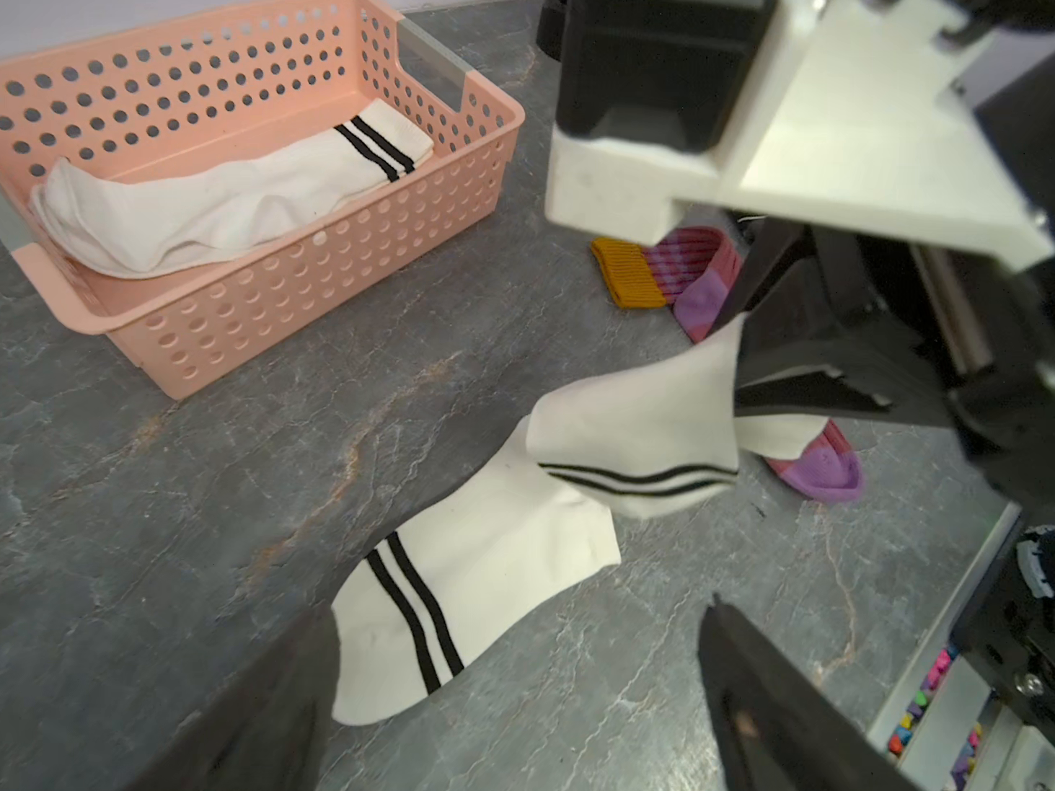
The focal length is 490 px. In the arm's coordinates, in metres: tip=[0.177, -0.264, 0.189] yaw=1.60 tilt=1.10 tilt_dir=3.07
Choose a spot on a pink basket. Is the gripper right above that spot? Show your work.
Pink basket: pixel (169, 99)
Going straight down, the gripper lands at: (440, 693)
Gap right in the image ≈ -0.231 m
Gap up in the image ≈ 0.344 m
Image right, in the arm's axes = (cos(yaw), sin(yaw)) = (cos(1.60), sin(1.60)) = (-0.029, 1.000)
Image up, in the arm's axes = (-sin(yaw), cos(yaw)) = (-1.000, -0.029)
Move = gap right × image right + gap up × image up = -0.231 × (-0.029, 1.000) + 0.344 × (-1.000, -0.029) = (-0.337, -0.241) m
Goal = tip + move = (0.177, -0.264) + (-0.337, -0.241) = (-0.160, -0.505) m
Distance to move = √((-0.337)² + (-0.241)²) = 0.414 m
Lined up (within 0.02 m)? 0.414 ≥ 0.02, so no
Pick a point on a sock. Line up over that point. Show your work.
Sock: pixel (515, 537)
Going straight down, the gripper lands at: (440, 693)
Gap right in the image ≈ 0.036 m
Gap up in the image ≈ 0.069 m
Image right, in the arm's axes = (cos(yaw), sin(yaw)) = (cos(1.60), sin(1.60)) = (-0.029, 1.000)
Image up, in the arm's axes = (-sin(yaw), cos(yaw)) = (-1.000, -0.029)
Move = gap right × image right + gap up × image up = 0.036 × (-0.029, 1.000) + 0.069 × (-1.000, -0.029) = (-0.070, 0.034) m
Goal = tip + move = (0.177, -0.264) + (-0.070, 0.034) = (0.107, -0.230) m
Distance to move = √((-0.070)² + 0.034²) = 0.078 m
Lined up before the move (within 0.02 m)? 0.078 ≥ 0.02, so no
